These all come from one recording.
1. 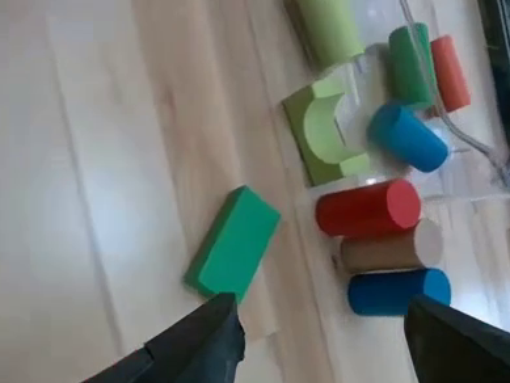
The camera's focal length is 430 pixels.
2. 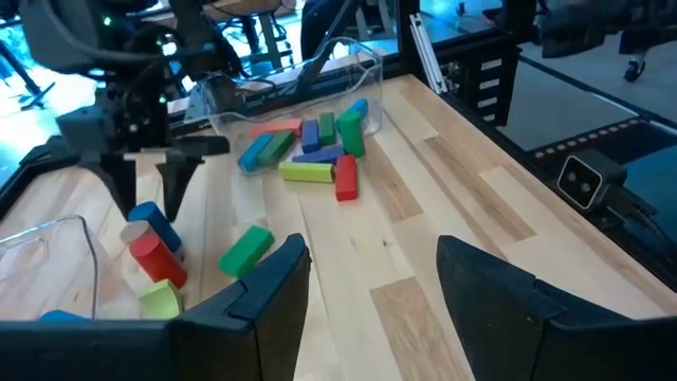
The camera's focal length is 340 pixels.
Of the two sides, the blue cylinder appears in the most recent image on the left.
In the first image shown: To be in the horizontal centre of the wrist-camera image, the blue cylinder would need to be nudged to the left.
